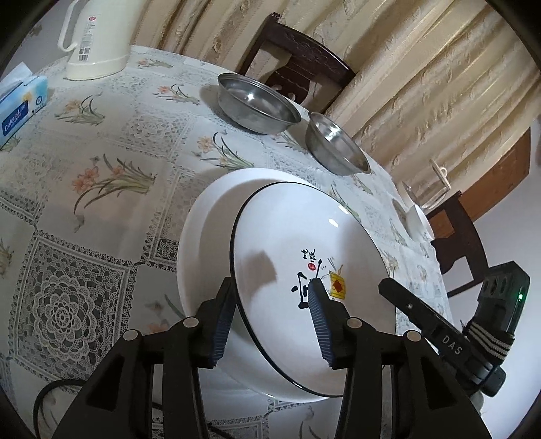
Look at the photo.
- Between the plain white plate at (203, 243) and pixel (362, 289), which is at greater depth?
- Pixel (362, 289)
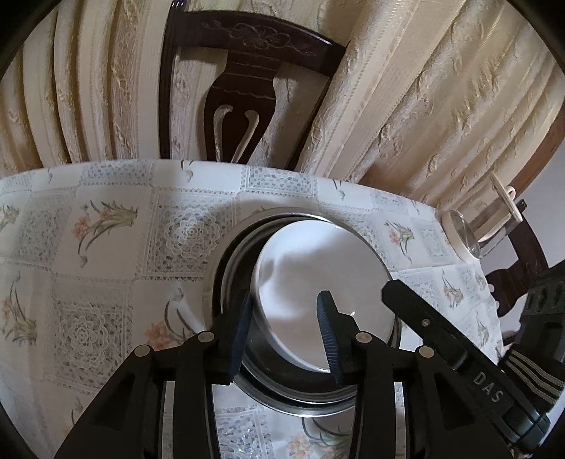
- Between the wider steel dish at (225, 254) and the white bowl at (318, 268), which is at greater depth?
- The white bowl
